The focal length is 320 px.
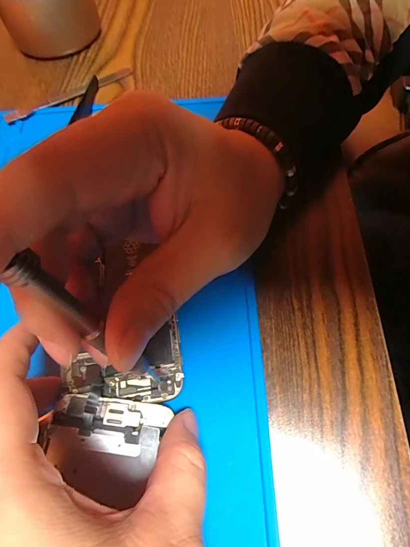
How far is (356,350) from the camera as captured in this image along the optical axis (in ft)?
0.602

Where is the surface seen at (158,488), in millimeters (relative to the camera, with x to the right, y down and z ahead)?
(-17, 80, 121)

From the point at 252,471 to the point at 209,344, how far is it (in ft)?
0.216

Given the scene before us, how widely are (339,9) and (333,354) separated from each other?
8.22 inches

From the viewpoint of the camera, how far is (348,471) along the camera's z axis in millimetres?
158

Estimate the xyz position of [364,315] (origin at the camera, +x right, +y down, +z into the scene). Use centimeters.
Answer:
(9.5, 2.5, 19.3)

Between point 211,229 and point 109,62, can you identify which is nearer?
point 211,229

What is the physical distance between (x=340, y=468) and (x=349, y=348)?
0.060 metres

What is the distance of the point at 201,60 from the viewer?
305 millimetres

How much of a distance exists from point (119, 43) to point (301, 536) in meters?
0.415

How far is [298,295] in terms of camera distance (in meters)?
0.201

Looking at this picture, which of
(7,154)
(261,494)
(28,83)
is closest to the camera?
(261,494)

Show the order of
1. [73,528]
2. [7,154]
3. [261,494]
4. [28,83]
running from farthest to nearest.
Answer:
[28,83] > [7,154] > [261,494] > [73,528]

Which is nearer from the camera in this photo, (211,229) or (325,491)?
(211,229)

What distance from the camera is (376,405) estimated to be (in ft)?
0.561

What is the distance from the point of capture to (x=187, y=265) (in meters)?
0.127

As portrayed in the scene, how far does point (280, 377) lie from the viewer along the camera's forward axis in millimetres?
180

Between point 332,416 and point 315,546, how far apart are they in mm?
56

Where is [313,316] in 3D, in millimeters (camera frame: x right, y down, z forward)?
(65, 26, 193)

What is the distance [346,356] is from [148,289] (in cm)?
12.5

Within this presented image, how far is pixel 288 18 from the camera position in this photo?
8.10 inches

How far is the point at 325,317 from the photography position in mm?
193

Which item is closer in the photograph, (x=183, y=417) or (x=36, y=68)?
(x=183, y=417)
